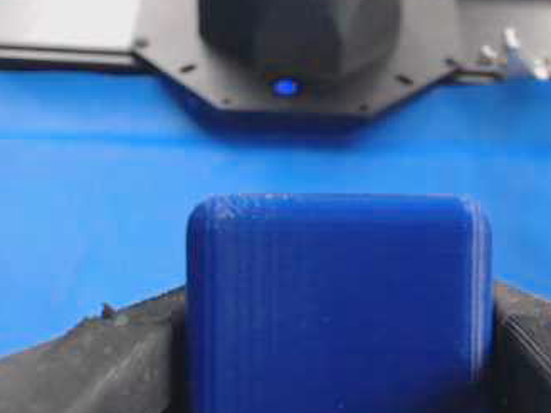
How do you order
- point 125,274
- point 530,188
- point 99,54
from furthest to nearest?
point 99,54 → point 530,188 → point 125,274

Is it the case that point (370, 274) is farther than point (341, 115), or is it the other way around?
point (341, 115)

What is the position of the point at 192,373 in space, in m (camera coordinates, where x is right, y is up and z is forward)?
(-0.011, -0.022, 0.141)

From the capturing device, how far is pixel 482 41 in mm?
717

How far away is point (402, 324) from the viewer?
0.455 ft

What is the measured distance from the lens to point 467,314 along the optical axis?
5.49 inches

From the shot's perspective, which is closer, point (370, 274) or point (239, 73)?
point (370, 274)

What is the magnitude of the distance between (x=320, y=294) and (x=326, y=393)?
0.043ft

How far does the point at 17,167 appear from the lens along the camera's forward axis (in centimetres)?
60.4

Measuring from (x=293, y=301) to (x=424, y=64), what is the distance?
1.734ft

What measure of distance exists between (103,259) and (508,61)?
0.915 feet

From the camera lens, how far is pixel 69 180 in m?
0.597

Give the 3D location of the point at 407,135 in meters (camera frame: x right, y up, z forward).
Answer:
(0.078, 0.042, 0.630)

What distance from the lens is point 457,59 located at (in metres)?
0.657

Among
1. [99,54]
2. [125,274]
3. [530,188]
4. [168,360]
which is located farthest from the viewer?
[99,54]

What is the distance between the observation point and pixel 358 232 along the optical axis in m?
0.140

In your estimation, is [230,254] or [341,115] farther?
[341,115]

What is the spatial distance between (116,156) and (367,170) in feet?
0.465

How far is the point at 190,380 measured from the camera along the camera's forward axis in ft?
0.463

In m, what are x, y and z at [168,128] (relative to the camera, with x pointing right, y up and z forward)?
(-0.062, 0.045, 0.629)

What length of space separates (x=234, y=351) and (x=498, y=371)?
0.035m

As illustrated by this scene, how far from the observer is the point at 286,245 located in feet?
0.459

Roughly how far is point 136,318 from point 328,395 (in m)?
0.027
